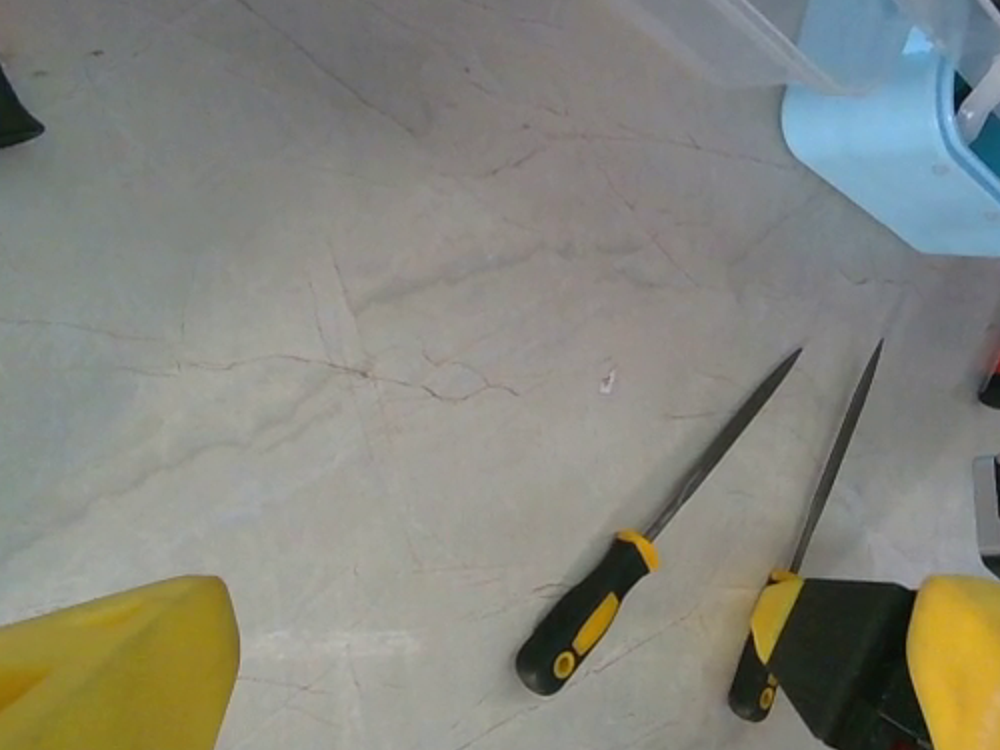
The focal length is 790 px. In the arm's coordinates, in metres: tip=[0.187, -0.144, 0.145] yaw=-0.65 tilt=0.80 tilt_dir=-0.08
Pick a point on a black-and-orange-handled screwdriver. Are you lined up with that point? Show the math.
Black-and-orange-handled screwdriver: at (567, 635)
Spot straight below the gripper: (222, 447)
Offset right in the image ≈ 0.097 m
Offset up in the image ≈ -0.072 m
Image right, in the arm's axes = (cos(yaw), sin(yaw)) = (cos(-0.65), sin(-0.65)) = (0.796, -0.605)
Image up, in the arm's axes = (-sin(yaw), cos(yaw)) = (0.605, 0.796)
Move = offset right × image right + offset up × image up = 0.097 × (0.796, -0.605) + (-0.072) × (0.605, 0.796) = (0.034, -0.116) m
Goal = tip + move = (0.187, -0.144) + (0.034, -0.116) = (0.221, -0.260) m
Distance to move = √(0.034² + (-0.116)²) = 0.121 m
Lined up (within 0.02 m)? 0.121 ≥ 0.02, so no
